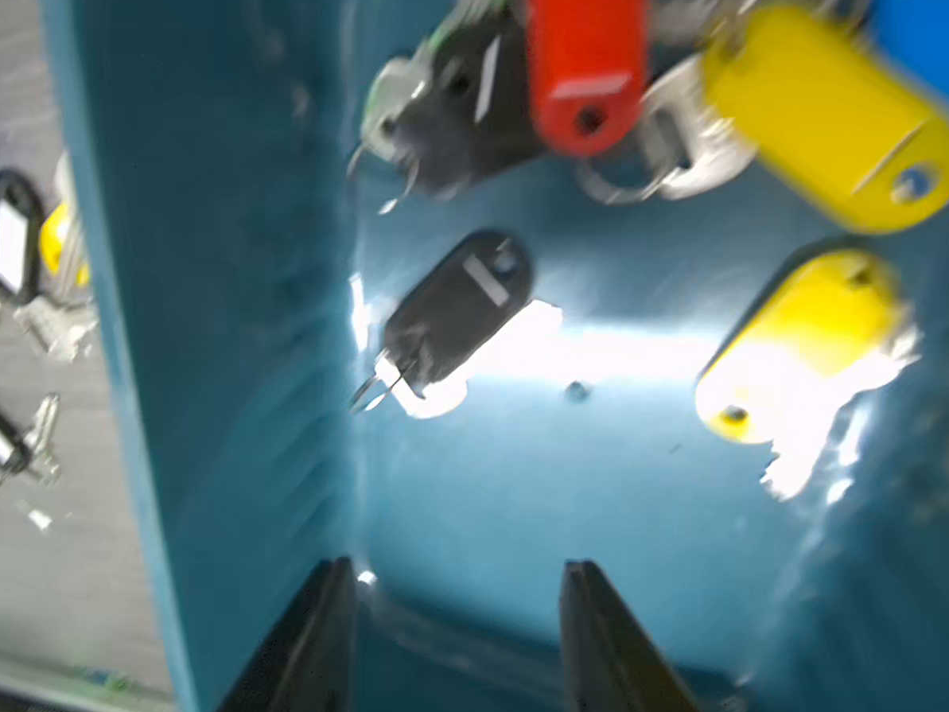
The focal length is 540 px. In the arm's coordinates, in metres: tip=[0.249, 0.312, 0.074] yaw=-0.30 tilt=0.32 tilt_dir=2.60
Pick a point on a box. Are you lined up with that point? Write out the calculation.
Box: at (622, 516)
Going straight down, the gripper lands at: (542, 392)
Offset right in the picture ≈ 0.025 m
Offset up in the picture ≈ -0.035 m
Picture right, in the arm's axes = (cos(yaw), sin(yaw)) = (cos(-0.30), sin(-0.30)) = (0.955, -0.296)
Picture up, in the arm's axes = (-sin(yaw), cos(yaw)) = (0.296, 0.955)
Move = offset right * picture right + offset up * picture up = 0.025 * (0.955, -0.296) + (-0.035) * (0.296, 0.955) = (0.014, -0.041) m
Target = tip + move = (0.249, 0.312) + (0.014, -0.041) = (0.263, 0.271) m
Distance to move = sqrt(0.014^2 + (-0.041)^2) = 0.043 m
Lined up (within 0.02 m)? 0.043 >= 0.02, so no
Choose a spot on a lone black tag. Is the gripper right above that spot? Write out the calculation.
Lone black tag: at (462, 302)
Going straight down, the gripper lands at: (542, 392)
Offset right in the picture ≈ -0.022 m
Offset up in the picture ≈ 0.024 m
Picture right, in the arm's axes = (cos(yaw), sin(yaw)) = (cos(-0.30), sin(-0.30)) = (0.955, -0.296)
Picture up, in the arm's axes = (-sin(yaw), cos(yaw)) = (0.296, 0.955)
Move = offset right * picture right + offset up * picture up = -0.022 * (0.955, -0.296) + 0.024 * (0.296, 0.955) = (-0.014, 0.029) m
Target = tip + move = (0.249, 0.312) + (-0.014, 0.029) = (0.235, 0.341) m
Distance to move = sqrt((-0.014)^2 + 0.029^2) = 0.032 m
Lined up (within 0.02 m)? 0.032 >= 0.02, so no
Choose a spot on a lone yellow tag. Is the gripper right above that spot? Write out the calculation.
Lone yellow tag: at (805, 337)
Going straight down, the gripper lands at: (542, 392)
Offset right in the picture ≈ 0.058 m
Offset up in the picture ≈ 0.028 m
Picture right, in the arm's axes = (cos(yaw), sin(yaw)) = (cos(-0.30), sin(-0.30)) = (0.955, -0.296)
Picture up, in the arm's axes = (-sin(yaw), cos(yaw)) = (0.296, 0.955)
Move = offset right * picture right + offset up * picture up = 0.058 * (0.955, -0.296) + 0.028 * (0.296, 0.955) = (0.064, 0.010) m
Target = tip + move = (0.249, 0.312) + (0.064, 0.010) = (0.313, 0.322) m
Distance to move = sqrt(0.064^2 + 0.010^2) = 0.065 m
Lined up (within 0.02 m)? 0.065 >= 0.02, so no
